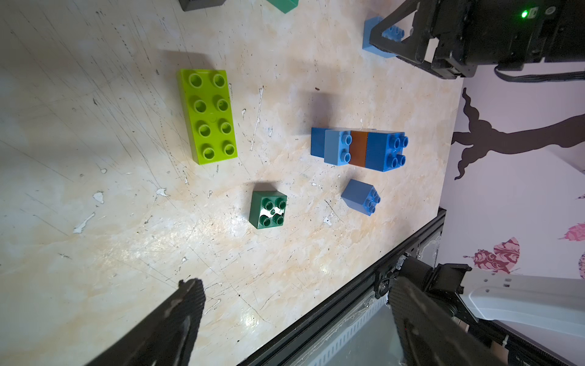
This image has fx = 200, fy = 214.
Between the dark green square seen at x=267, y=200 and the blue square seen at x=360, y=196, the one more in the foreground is the dark green square.
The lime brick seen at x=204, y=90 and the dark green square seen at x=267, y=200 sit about 10 centimetres from each other.
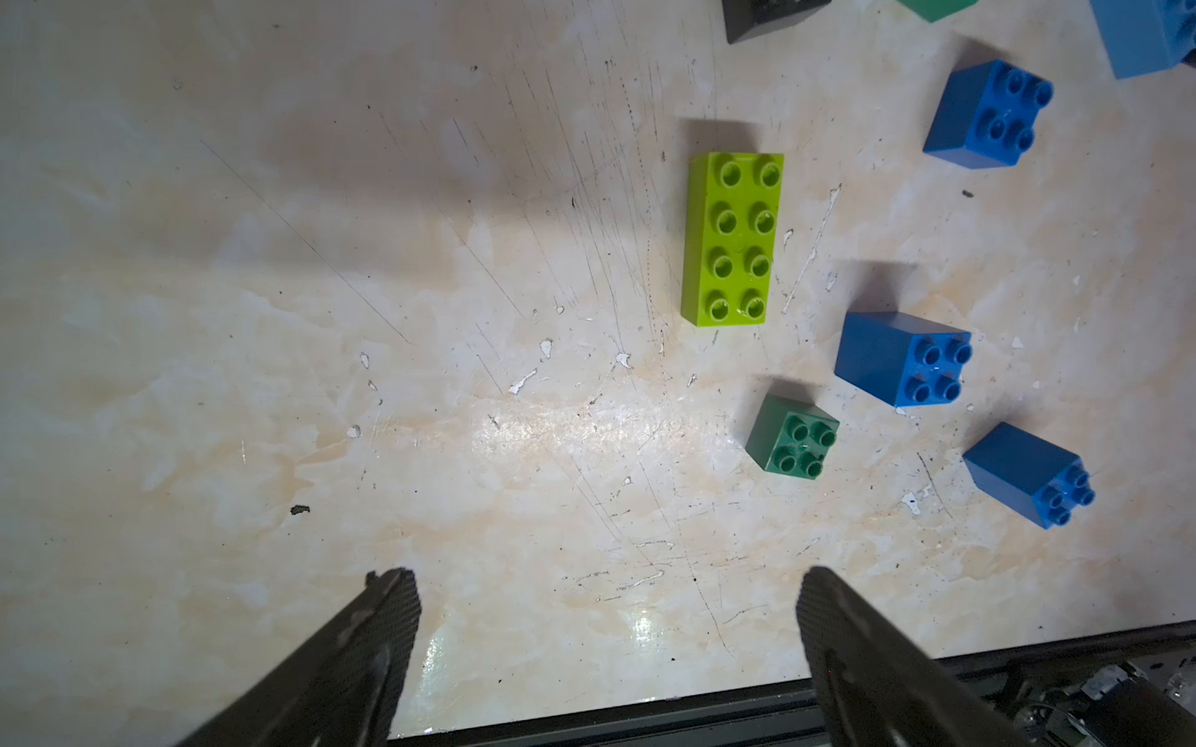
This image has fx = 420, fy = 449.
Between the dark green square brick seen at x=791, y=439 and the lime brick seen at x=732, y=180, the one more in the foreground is the lime brick.
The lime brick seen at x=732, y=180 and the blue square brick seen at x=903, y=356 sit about 10 centimetres from each other.
